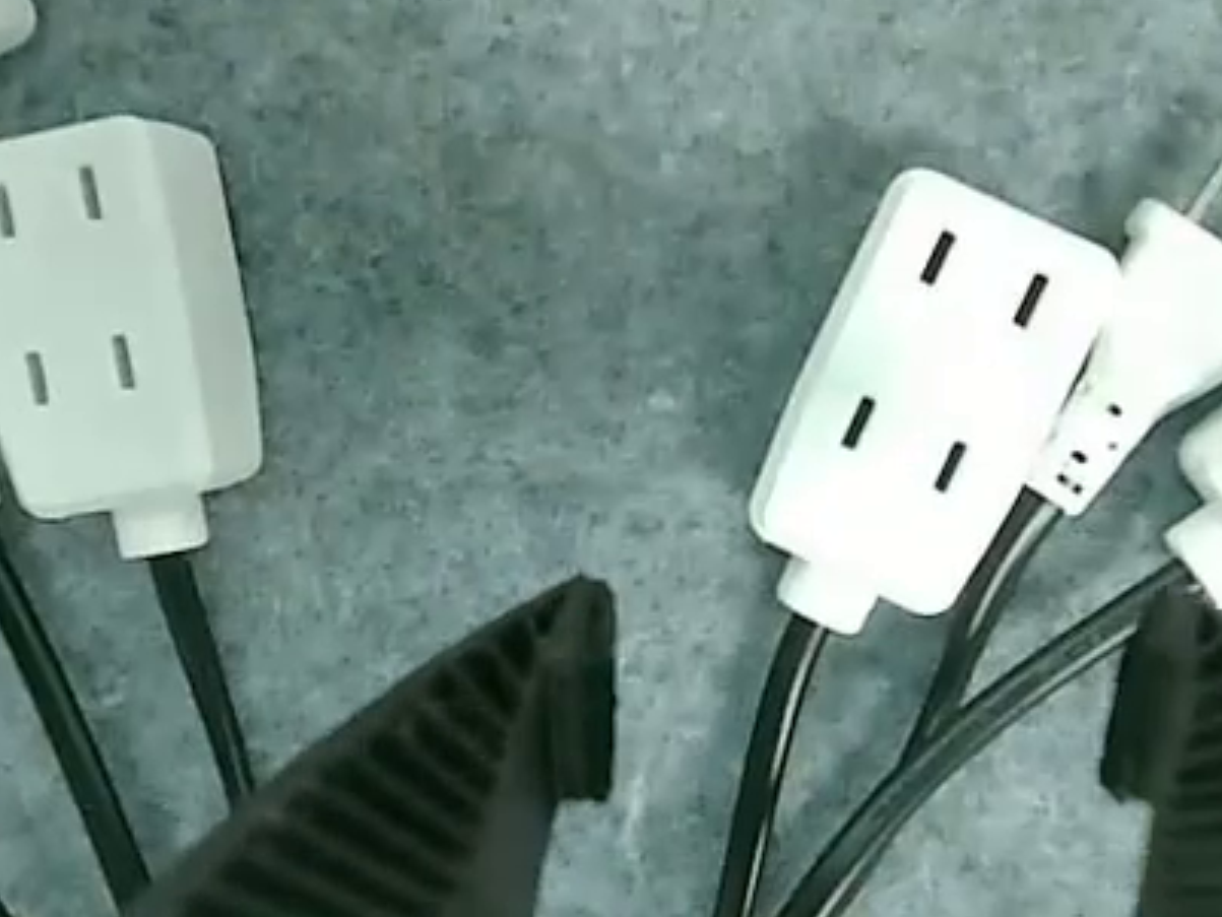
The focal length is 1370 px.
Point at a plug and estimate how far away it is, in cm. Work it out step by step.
Pixel: (961, 327)
Opposite edges: (817, 619), (1017, 211)
Size in pixels = √((1017 - 817)² + (619 - 211)²) = 454 px
True size ≈ 5.5 cm
Distance = focal length × true size / size in pixels = 1370 × 5.5 / 454 = 16.6 cm
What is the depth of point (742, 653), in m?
0.185
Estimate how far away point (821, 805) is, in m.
0.185
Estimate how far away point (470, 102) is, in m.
0.185
